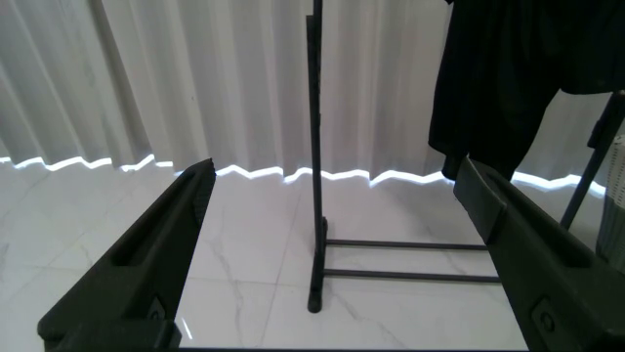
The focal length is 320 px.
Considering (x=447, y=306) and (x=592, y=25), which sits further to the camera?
(x=447, y=306)

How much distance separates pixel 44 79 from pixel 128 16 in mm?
574

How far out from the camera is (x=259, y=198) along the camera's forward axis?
4.485 feet

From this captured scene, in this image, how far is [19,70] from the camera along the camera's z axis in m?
1.468

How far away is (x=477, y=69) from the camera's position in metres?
0.720

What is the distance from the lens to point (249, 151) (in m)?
1.564

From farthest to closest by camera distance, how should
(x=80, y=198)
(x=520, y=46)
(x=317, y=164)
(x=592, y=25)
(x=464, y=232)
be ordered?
(x=80, y=198), (x=464, y=232), (x=317, y=164), (x=520, y=46), (x=592, y=25)

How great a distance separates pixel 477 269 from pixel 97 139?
1.763m

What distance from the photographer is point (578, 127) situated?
53.78 inches

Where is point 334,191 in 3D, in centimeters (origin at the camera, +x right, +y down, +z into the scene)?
(11.6, 5.9, 142.1)

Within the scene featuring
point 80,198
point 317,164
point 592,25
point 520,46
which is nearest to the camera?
point 592,25

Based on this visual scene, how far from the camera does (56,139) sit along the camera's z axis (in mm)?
1626

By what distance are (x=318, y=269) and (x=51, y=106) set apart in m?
1.551

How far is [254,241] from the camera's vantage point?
1135 millimetres

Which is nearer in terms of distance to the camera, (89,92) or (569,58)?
(569,58)

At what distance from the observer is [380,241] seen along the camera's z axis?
3.724 feet

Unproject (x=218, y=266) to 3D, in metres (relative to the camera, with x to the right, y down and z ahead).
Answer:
(-0.292, 0.287, 1.028)

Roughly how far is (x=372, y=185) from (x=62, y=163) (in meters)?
1.582

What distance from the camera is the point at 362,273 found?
99.4cm

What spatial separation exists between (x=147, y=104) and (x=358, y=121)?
3.255ft

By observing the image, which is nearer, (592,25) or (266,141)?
(592,25)

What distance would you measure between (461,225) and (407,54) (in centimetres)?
70.9

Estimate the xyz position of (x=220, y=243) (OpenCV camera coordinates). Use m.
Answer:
(-0.312, 0.233, 1.121)
